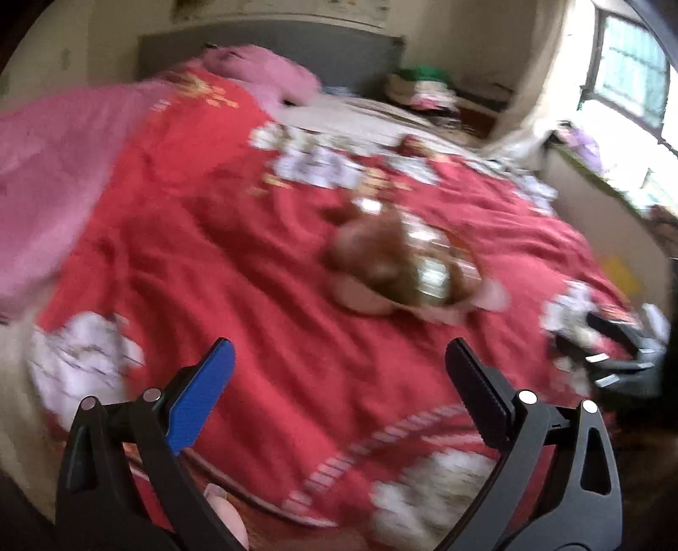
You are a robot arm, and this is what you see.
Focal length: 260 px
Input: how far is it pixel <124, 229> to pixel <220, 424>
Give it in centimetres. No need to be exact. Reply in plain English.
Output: The 3D distance between pixel <124, 229> and pixel <220, 424> comes to 24 centimetres.
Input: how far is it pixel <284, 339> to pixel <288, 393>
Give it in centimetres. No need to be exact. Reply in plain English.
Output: The 3D distance between pixel <284, 339> and pixel <288, 393> comes to 4 centimetres.
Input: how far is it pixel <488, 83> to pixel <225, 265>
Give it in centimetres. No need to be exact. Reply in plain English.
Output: The 3D distance between pixel <488, 83> and pixel <225, 265> comes to 220 centimetres.
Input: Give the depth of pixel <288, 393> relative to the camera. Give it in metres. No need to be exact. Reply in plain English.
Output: The camera sees pixel <288, 393> at a depth of 0.14 metres.
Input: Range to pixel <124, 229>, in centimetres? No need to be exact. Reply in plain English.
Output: From where the picture was taken, pixel <124, 229> is about 21 centimetres away.
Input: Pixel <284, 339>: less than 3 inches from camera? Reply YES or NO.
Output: NO
